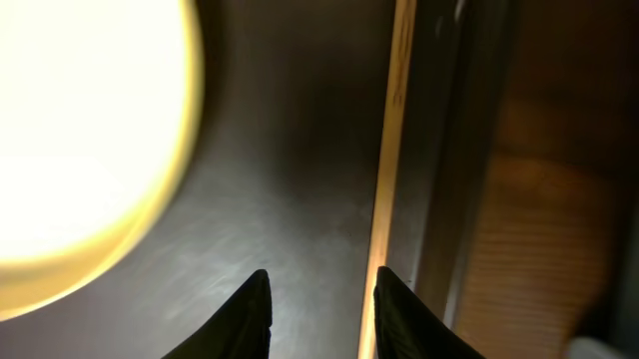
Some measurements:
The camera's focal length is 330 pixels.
Is pixel [495, 339] at a shallower depth than pixel [324, 109]?
No.

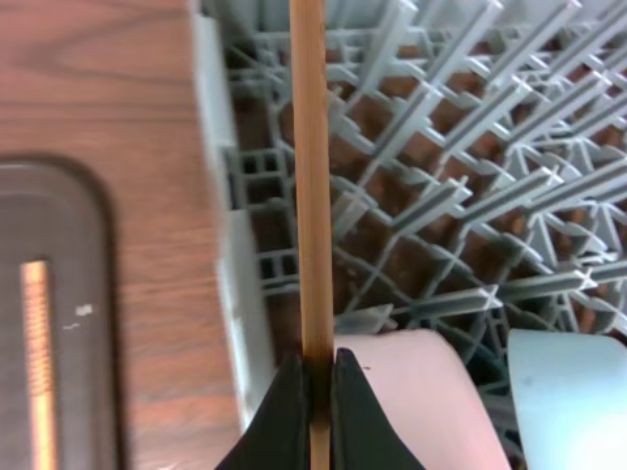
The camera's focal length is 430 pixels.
Is pixel [93, 78] at a shallower depth than pixel [561, 438]?
No.

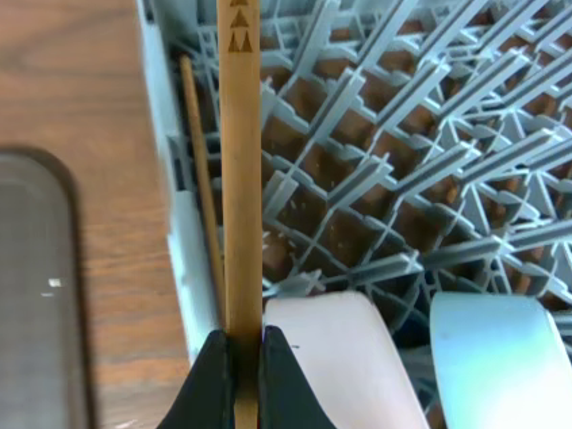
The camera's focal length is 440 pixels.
Is pixel [517, 213] at a shallower depth than pixel [553, 334]?
No.

